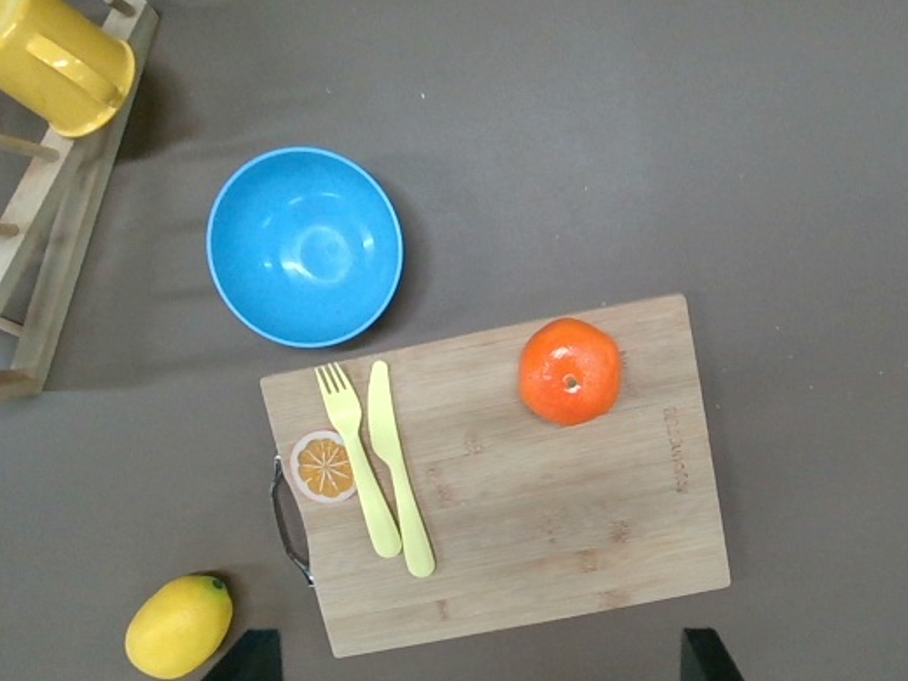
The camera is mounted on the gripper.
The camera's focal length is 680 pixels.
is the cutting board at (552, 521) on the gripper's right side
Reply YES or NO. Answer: YES
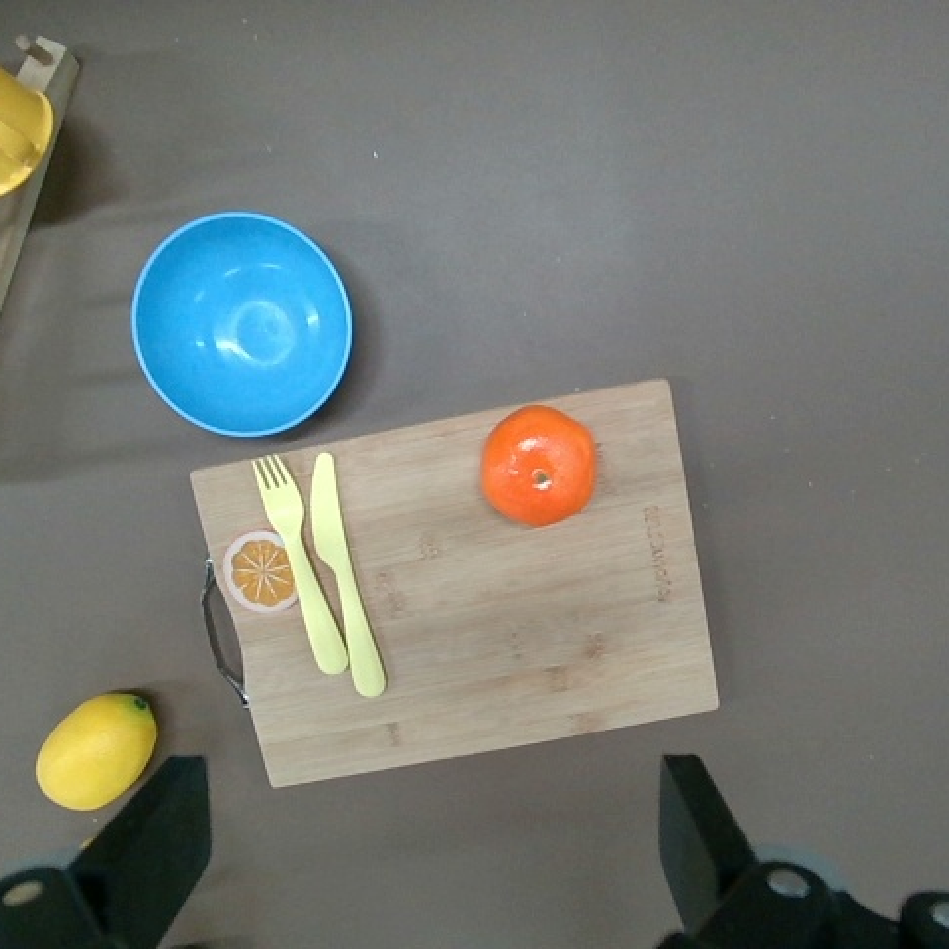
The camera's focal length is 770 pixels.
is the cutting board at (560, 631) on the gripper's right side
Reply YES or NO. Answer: YES
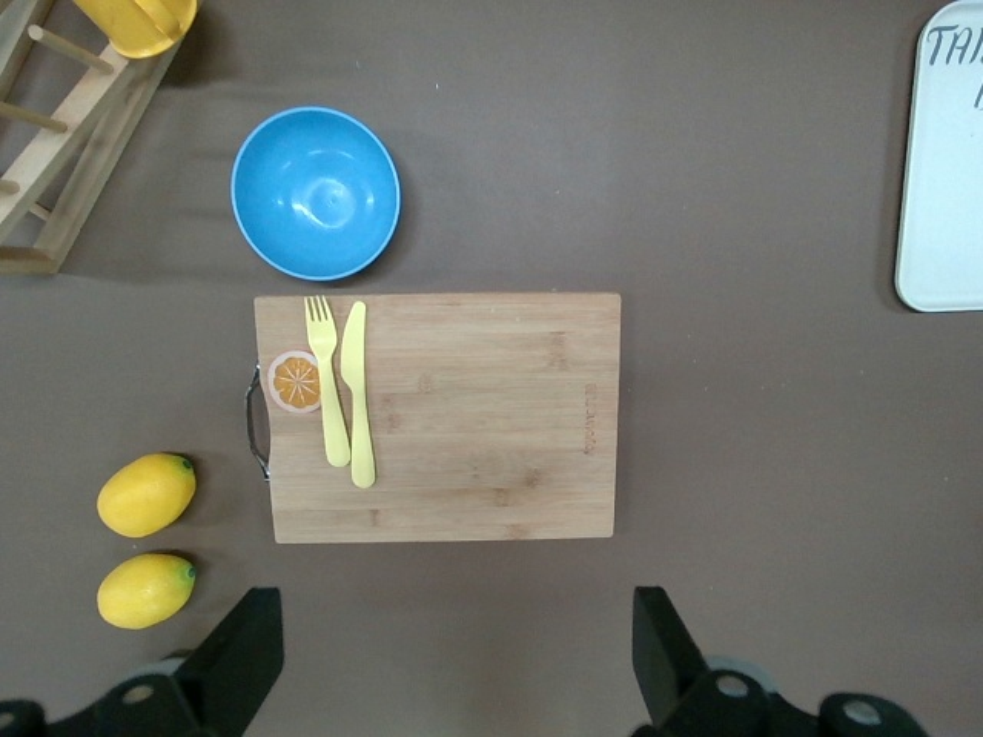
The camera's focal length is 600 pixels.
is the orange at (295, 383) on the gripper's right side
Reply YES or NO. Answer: NO
